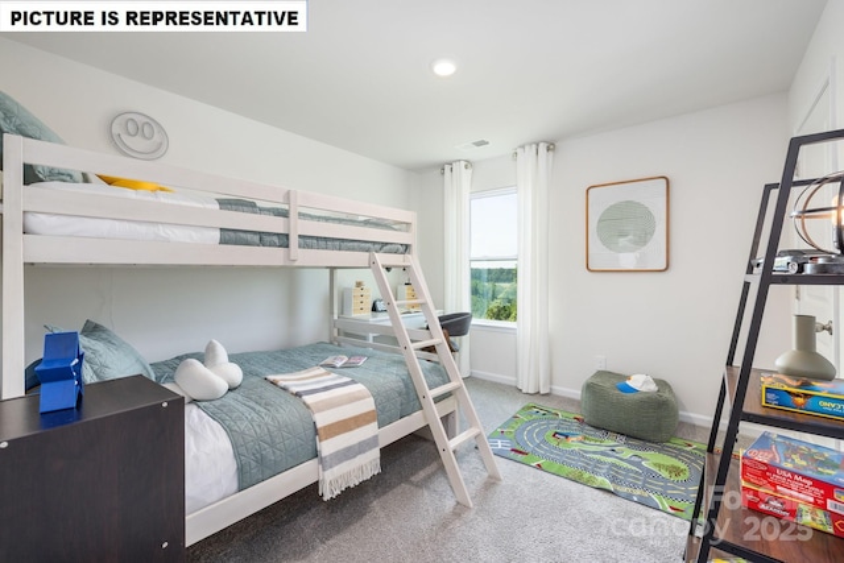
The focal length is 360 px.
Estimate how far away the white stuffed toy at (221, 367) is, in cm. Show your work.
Edge pixels: (205, 347), (241, 383)
True size ≈ 26.3 cm
Apparent size = √((241 − 205)² + (383 − 347)²) = 51 px
Depth = focal length × true size / apparent size = 360 × 26.3 / 51 = 185.6 cm
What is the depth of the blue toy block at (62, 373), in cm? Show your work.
Edge pixels: (57, 332), (61, 411)
True size ≈ 17.1 cm
Apparent size = √((61 − 57)² + (411 − 332)²) = 79 px
Depth = focal length × true size / apparent size = 360 × 17.1 / 79 = 77.9 cm
